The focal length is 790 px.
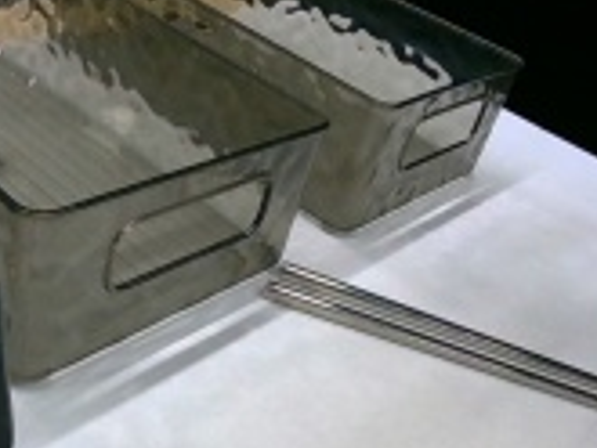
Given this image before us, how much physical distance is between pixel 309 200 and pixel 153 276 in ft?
0.460

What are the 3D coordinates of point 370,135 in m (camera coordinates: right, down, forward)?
(0.034, -0.042, 0.378)

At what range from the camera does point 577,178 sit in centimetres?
55.4

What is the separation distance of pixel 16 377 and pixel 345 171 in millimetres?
191

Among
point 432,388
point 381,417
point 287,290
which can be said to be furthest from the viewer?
point 287,290

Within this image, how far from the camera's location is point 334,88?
15.01 inches

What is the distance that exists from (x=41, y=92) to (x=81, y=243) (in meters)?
0.232

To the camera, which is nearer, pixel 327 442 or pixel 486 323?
pixel 327 442

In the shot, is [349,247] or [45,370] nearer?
[45,370]

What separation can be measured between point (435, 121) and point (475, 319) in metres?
0.110

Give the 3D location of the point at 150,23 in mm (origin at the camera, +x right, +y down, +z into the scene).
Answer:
(-74, -99, 390)

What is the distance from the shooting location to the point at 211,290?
1.098 feet

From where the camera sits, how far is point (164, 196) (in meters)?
0.270

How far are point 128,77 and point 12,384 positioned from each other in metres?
0.194

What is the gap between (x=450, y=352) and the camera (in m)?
0.354

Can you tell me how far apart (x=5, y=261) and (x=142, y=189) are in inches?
1.95

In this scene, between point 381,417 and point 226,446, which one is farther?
point 381,417

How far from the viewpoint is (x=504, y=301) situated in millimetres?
401

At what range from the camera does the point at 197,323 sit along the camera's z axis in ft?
1.060

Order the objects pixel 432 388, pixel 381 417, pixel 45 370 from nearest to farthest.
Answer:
pixel 45 370
pixel 381 417
pixel 432 388

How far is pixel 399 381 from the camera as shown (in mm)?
329

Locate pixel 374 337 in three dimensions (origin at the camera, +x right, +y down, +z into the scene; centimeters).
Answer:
(3.3, 5.1, 34.8)

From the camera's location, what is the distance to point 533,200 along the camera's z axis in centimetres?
50.7
